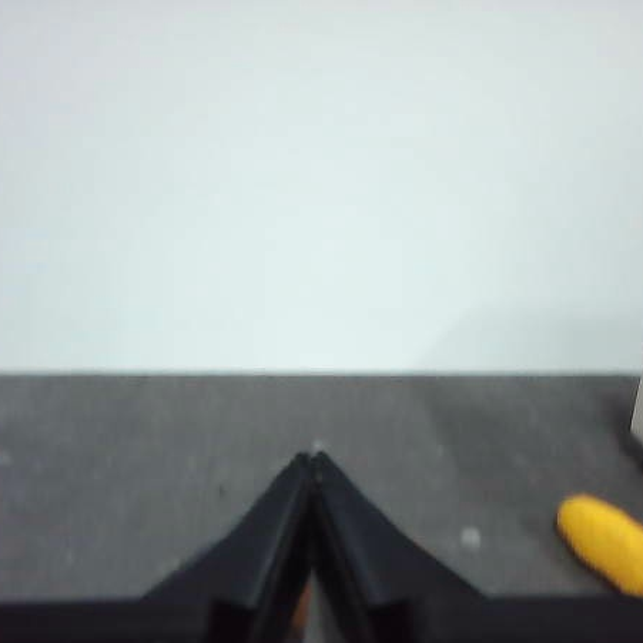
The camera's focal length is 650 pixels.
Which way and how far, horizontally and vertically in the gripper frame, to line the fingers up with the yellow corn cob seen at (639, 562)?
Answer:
It's 8.6 in to the right and 8.6 in down in the gripper's frame.
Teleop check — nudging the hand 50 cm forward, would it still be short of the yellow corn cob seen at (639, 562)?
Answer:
nope
